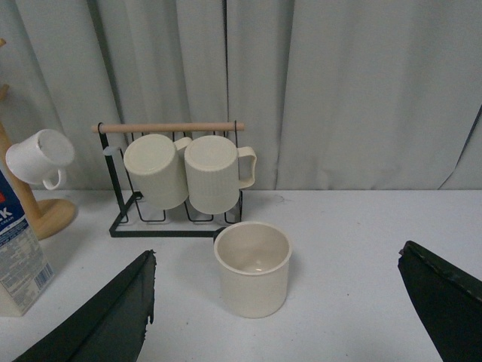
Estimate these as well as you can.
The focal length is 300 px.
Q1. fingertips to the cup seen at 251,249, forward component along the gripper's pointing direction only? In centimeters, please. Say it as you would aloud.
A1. Twenty-four centimetres

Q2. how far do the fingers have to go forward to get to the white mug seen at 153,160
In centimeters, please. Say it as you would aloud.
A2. Thirty centimetres

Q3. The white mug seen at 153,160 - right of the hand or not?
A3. No

